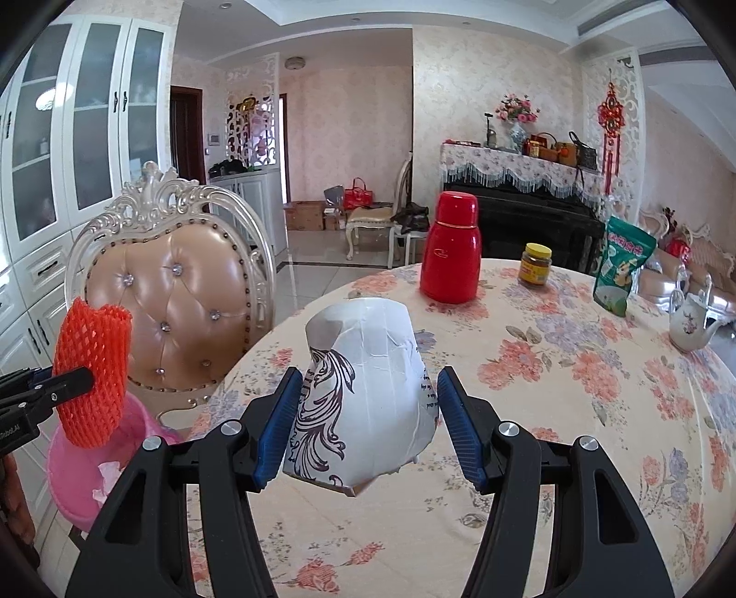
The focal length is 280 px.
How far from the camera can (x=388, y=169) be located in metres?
3.600

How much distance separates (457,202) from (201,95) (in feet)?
10.810

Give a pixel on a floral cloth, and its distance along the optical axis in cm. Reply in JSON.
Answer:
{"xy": [552, 414], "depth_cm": 33.2}

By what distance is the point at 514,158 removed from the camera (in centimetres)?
191.3

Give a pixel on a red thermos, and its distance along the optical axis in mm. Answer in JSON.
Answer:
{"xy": [451, 248], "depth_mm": 565}

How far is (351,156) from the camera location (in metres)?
3.597

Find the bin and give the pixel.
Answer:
[77, 479]

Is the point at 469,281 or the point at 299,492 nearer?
the point at 299,492

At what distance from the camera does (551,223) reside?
197.9cm

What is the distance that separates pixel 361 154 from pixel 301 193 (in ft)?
3.521

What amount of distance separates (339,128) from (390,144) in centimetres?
77.1

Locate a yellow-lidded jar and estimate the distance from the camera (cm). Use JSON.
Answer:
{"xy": [534, 266], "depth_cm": 65.5}

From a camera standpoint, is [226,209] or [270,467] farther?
[226,209]

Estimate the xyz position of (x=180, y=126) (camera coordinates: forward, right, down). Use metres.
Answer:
(2.134, -2.090, -1.955)

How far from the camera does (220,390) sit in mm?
380

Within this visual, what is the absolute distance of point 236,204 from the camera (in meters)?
0.515

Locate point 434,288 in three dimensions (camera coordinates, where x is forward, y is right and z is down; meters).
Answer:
(0.615, 0.144, -0.034)

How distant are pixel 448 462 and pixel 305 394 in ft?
0.890

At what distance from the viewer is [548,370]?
1.360 ft

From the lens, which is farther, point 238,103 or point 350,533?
point 238,103

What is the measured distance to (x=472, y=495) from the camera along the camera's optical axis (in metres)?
0.246

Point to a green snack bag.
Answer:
(620,267)

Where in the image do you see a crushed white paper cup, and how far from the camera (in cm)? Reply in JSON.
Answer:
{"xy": [368, 405], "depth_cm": 8.4}
